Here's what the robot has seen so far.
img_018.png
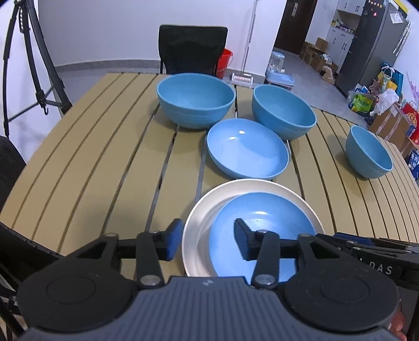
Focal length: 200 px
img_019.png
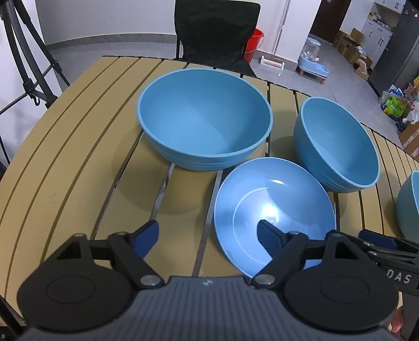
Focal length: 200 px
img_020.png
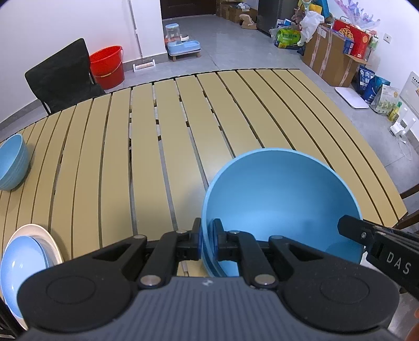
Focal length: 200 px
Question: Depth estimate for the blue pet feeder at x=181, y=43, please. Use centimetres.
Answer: around 146.6cm

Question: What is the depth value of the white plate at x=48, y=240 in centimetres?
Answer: around 22.2cm

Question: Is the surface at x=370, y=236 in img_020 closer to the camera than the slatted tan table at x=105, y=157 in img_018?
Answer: yes

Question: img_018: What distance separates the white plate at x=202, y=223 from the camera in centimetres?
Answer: around 23.4cm

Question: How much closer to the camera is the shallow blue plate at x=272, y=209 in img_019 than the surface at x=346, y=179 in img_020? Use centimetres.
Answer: 8.6cm

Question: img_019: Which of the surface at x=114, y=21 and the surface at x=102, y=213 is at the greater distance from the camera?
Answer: the surface at x=114, y=21

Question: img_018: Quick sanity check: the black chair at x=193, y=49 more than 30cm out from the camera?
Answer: yes

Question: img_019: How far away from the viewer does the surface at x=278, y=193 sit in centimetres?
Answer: around 22.5cm

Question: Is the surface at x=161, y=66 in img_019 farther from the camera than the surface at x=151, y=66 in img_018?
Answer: no

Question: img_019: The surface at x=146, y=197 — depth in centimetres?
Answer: around 21.3cm

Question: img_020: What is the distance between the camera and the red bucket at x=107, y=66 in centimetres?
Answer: around 115.4cm

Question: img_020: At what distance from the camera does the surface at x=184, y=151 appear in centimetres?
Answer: around 33.5cm

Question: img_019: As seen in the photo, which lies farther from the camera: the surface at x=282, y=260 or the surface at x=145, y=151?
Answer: the surface at x=145, y=151

